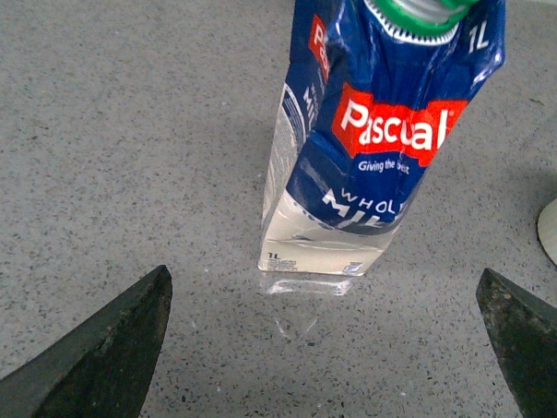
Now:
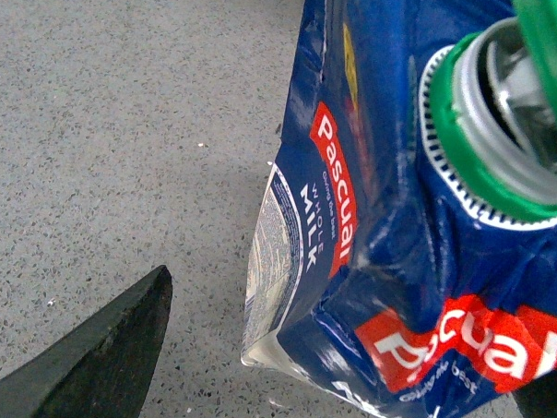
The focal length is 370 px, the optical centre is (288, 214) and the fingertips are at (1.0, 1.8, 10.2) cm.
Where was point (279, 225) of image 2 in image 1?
[289, 135]
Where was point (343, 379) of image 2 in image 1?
[328, 188]
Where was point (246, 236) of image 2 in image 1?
[262, 174]
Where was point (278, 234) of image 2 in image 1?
[287, 144]
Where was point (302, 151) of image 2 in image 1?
[304, 64]
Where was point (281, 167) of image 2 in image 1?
[290, 84]
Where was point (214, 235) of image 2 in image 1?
[235, 172]
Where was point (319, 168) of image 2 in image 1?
[315, 69]
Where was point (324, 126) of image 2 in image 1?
[317, 34]
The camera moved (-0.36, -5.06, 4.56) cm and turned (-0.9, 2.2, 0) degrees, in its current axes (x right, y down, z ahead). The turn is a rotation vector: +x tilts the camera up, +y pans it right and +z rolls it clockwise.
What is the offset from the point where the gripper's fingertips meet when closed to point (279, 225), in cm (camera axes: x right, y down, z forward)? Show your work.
In image 1: (289, 135)
Lens distortion: small
With the camera's turn undone = (289, 135) rotated by (0.9, -2.2, 0) degrees = (275, 129)
Parallax in y = 129 − 225 = -96 px
Pixels from centre = 129 − 214 = -85 px
Depth = (focal length × move down − pixels from centre × move ahead) ÷ parallax = (370 × (-5.06) − (-85) × 4.56) ÷ (-96) = (-1872.2 − (-387.6)) ÷ (-96) = -1484.6 ÷ (-96) = 15.5 cm
Right of the camera = (x − centre x) × depth ÷ focal length = (279 − 288) × 15.5 ÷ 370 = -0.4 cm
Down from the camera = (y − centre y) × depth ÷ focal length = (225 − 214) × 15.5 ÷ 370 = 0.5 cm
From the fingertips = (right, down, depth) − fingertips = (-0.4, 0.5, 15.5) − (1.0, 1.8, 10.2) = (-1.4, -1.3, 5.3) cm
Would closing now pinch that exact spot? no
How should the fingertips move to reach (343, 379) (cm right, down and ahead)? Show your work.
In image 1: (328, 188)
Lens distortion: small
With the camera's turn undone = (328, 188) rotated by (0.9, -2.2, 0) degrees = (314, 182)
Parallax in y = 182 − 379 = -197 px
Pixels from centre = 182 − 214 = -32 px
Depth = (focal length × move down − pixels from centre × move ahead) ÷ parallax = (370 × (-5.06) − (-32) × 4.56) ÷ (-197) = (-1872.2 − (-145.92)) ÷ (-197) = -1726.28 ÷ (-197) = 8.8 cm
Right of the camera = (x − centre x) × depth ÷ focal length = (343 − 288) × 8.8 ÷ 370 = 1.3 cm
Down from the camera = (y − centre y) × depth ÷ focal length = (379 − 214) × 8.8 ÷ 370 = 3.9 cm
From the fingertips = (right, down, depth) − fingertips = (1.3, 3.9, 8.8) − (1.0, 1.8, 10.2) = (0.3, 2.1, -1.4) cm
Would closing now pinch that exact spot? maybe
